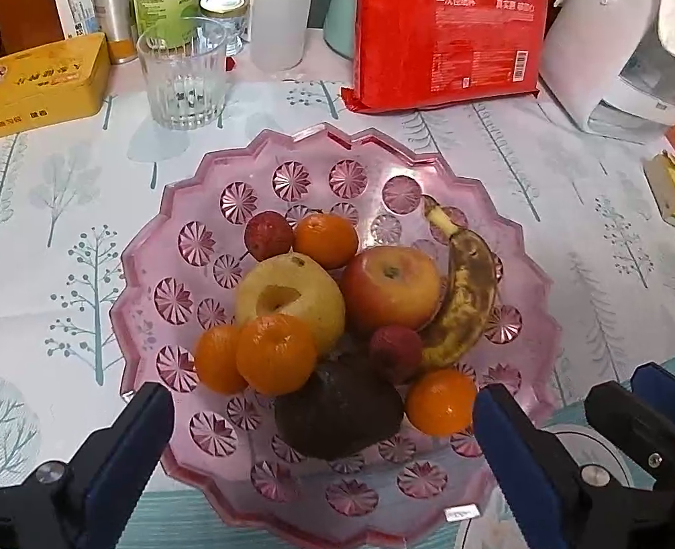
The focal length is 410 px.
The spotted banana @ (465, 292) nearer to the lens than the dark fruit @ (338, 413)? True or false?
false
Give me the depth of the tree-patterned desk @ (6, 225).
I'd say 27.8 centimeters.
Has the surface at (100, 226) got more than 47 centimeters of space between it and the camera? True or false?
false
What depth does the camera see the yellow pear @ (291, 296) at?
Estimated at 23.7 centimeters.
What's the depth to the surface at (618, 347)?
Looks like 33.9 centimeters.
